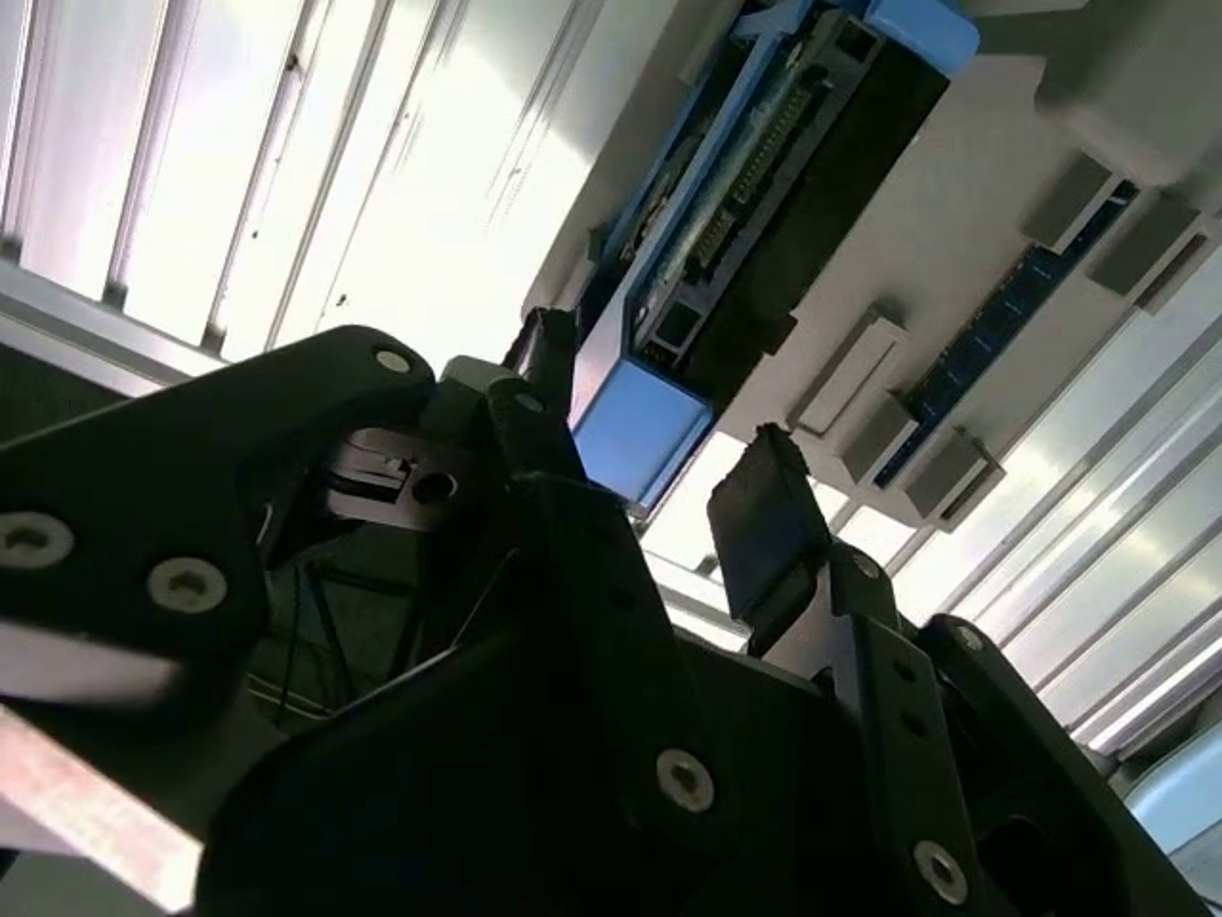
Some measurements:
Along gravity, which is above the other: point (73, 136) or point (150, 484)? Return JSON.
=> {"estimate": "point (150, 484)"}
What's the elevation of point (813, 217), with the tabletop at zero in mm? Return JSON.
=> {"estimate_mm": 156}
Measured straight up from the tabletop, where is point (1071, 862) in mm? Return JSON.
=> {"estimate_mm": 240}
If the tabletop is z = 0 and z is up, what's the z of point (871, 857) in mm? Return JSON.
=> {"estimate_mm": 253}
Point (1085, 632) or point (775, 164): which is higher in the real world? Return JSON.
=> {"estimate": "point (775, 164)"}
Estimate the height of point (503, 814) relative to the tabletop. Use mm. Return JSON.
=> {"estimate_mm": 253}
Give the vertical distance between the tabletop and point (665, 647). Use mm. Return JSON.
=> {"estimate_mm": 237}
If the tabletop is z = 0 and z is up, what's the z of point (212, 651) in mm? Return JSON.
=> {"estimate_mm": 251}
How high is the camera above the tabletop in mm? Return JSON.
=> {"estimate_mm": 294}
